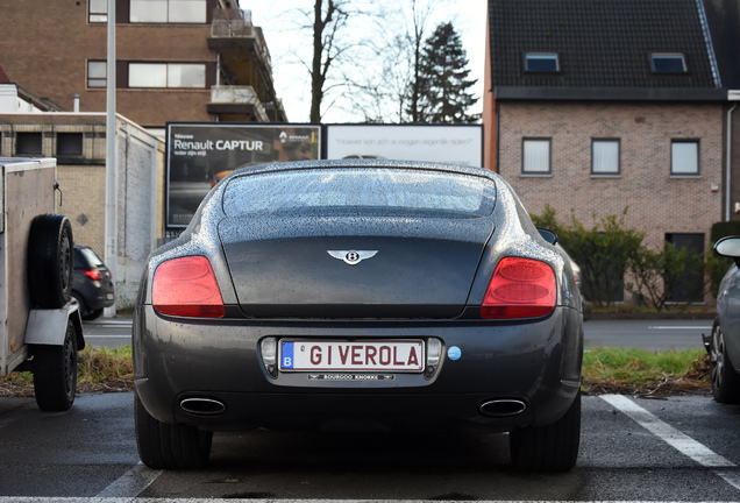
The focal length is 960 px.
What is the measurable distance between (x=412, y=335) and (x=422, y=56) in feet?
142

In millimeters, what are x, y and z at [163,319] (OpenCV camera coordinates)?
(-819, 270, 3824)

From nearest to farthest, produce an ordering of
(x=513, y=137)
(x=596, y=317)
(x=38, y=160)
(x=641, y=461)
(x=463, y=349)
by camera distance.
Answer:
(x=463, y=349) → (x=641, y=461) → (x=38, y=160) → (x=596, y=317) → (x=513, y=137)

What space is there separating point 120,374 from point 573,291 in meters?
4.72

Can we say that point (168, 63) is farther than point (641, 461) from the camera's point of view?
Yes

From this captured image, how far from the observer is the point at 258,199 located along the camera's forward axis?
4426 millimetres

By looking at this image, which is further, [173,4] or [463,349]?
[173,4]

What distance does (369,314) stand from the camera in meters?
3.74

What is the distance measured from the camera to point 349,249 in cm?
382

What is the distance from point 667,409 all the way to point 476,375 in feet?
10.6

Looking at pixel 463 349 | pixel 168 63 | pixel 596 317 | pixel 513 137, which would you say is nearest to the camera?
pixel 463 349

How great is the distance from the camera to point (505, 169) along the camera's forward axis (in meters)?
32.6

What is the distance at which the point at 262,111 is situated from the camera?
4619 cm

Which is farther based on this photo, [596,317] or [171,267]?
[596,317]

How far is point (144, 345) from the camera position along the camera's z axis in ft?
12.7

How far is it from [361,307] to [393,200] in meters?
0.78

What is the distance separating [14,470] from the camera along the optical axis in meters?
4.36

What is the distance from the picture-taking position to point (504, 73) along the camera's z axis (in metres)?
33.1

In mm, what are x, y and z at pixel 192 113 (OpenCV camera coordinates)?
(-8037, -6245, 43688)

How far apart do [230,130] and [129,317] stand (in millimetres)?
9647

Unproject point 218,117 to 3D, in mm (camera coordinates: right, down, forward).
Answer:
(-6951, -6152, 44156)

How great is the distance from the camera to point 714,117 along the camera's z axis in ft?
107

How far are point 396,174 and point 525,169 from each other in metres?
28.4
